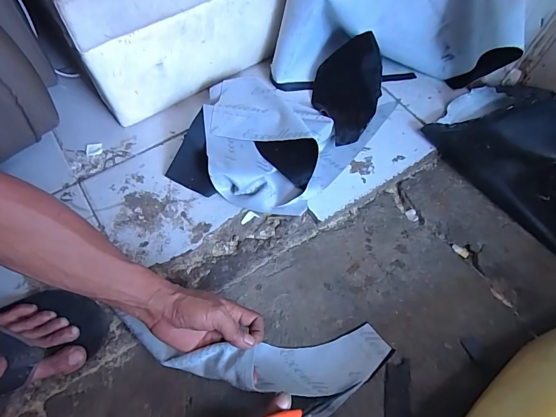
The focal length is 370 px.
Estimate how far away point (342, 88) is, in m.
0.643
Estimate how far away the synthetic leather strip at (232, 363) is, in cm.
48.1
